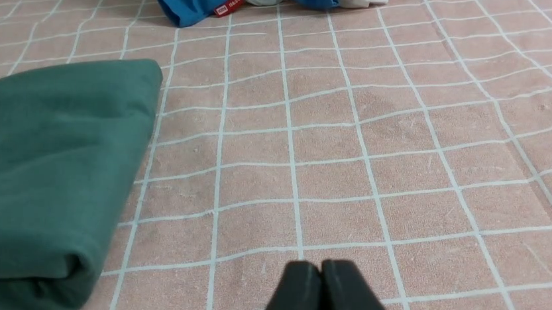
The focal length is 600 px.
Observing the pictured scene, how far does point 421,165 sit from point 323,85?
4.85 inches

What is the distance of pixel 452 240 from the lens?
318 mm

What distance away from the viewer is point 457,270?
301 mm

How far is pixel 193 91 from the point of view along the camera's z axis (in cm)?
47.8

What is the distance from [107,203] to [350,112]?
0.188 metres

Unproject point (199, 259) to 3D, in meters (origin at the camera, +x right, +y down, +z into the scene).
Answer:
(-0.041, 0.057, 0.327)

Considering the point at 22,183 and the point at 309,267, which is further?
the point at 22,183

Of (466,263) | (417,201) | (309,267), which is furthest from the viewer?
(417,201)

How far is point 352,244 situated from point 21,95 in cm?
22.9

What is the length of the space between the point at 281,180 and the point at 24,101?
0.170 meters

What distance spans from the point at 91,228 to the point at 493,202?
21.8cm

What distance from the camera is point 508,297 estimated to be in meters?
0.284

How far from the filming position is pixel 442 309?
282mm

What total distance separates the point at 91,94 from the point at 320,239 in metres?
0.179

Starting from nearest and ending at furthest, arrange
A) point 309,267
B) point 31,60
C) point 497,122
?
point 309,267
point 497,122
point 31,60

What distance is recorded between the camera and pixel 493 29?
0.518m

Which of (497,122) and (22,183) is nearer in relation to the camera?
(22,183)

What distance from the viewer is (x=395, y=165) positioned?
0.375m

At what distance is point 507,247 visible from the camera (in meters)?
0.310

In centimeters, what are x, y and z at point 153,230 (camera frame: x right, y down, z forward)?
(-7.0, 4.4, 35.0)

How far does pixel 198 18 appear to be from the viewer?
0.589 metres

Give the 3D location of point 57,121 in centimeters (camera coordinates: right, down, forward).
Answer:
(-13.4, -2.1, 37.7)

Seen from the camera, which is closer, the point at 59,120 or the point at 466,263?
the point at 466,263
